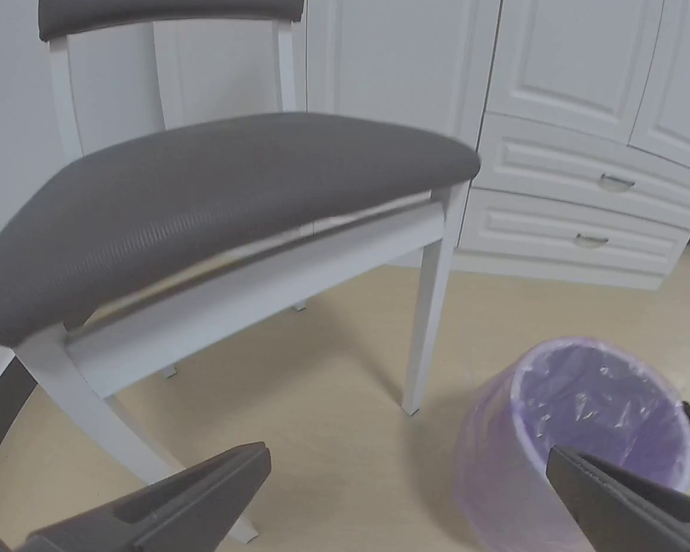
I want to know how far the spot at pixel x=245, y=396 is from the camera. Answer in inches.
21.7 in
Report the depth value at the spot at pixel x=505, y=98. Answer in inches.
22.5 in
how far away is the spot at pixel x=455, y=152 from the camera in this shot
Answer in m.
0.244 m
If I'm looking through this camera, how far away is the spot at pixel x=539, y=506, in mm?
188 mm
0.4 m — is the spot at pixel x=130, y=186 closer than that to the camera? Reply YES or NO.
YES
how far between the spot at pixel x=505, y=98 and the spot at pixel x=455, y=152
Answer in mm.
505 mm
